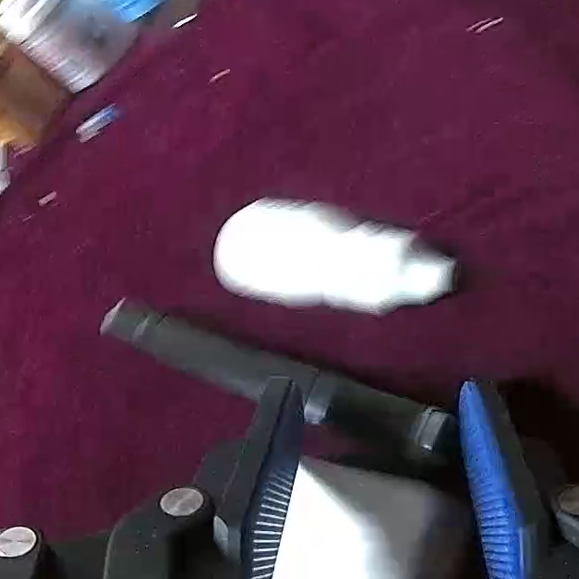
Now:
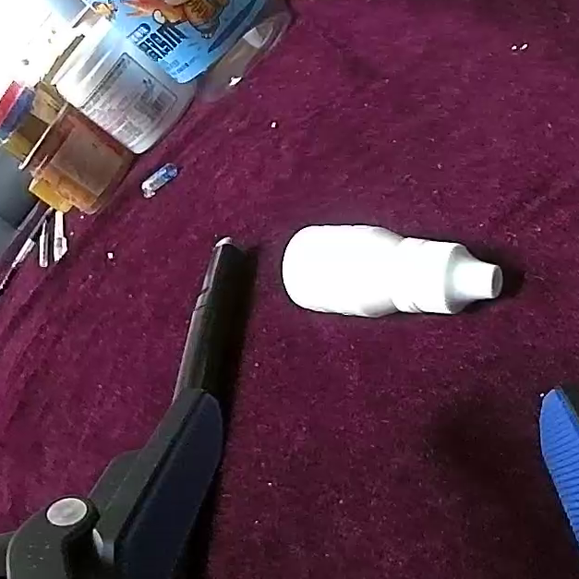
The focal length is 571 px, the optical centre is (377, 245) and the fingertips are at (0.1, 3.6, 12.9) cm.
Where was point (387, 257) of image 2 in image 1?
[331, 247]
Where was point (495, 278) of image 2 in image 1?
[444, 280]
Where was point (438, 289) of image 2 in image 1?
[379, 288]
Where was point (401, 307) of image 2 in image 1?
[330, 298]
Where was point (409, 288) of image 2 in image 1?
[350, 284]
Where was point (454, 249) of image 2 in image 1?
[399, 248]
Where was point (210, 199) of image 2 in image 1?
[146, 152]
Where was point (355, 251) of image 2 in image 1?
[299, 236]
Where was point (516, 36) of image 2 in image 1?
[478, 18]
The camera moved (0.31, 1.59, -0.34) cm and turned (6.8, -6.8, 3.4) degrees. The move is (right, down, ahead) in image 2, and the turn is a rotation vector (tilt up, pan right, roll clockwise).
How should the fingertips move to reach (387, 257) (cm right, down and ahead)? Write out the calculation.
Match in image 1: (331, 247)
Lens distortion: small
Corrected for the turn = (331, 247) rotated by (-6.8, 6.8, -3.4) degrees = (401, 316)
Shift in y = 316 − 257 = 59 px
Pixels from centre = 316 − 245 = 71 px
Depth = (focal length × move down − pixels from centre × move ahead) / shift = (571 × 1.59 − 71 × (-0.34)) / 59 = (907.89 − (-24.14)) / 59 = 932.03 / 59 = 15.8 cm
Right of the camera = (x − centre x) × depth / focal length = (387 − 377) × 15.8 / 571 = 0.3 cm
Down from the camera = (y − centre y) × depth / focal length = (257 − 245) × 15.8 / 571 = 0.3 cm
Offset = (right, down, depth) − fingertips = (0.3, 0.3, 15.8) − (0.1, 3.6, 12.9) = (0.2, -3.3, 2.9) cm
If I closed now, would that point be between the fingertips? no
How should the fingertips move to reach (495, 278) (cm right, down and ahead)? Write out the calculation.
Match in image 1: (444, 280)
Lens distortion: small
Corrected for the turn = (444, 280) rotated by (-6.8, 6.8, -3.4) degrees = (520, 344)
Shift in y = 344 − 278 = 66 px
Pixels from centre = 344 − 245 = 99 px
Depth = (focal length × move down − pixels from centre × move ahead) / shift = (571 × 1.59 − 99 × (-0.34)) / 66 = (907.89 − (-33.66)) / 66 = 941.55 / 66 = 14.3 cm
Right of the camera = (x − centre x) × depth / focal length = (495 − 377) × 14.3 / 571 = 3.0 cm
Down from the camera = (y − centre y) × depth / focal length = (278 − 245) × 14.3 / 571 = 0.8 cm
Offset = (right, down, depth) − fingertips = (3.0, 0.8, 14.3) − (0.1, 3.6, 12.9) = (2.9, -2.8, 1.4) cm
If I closed now, would that point be between the fingertips? no
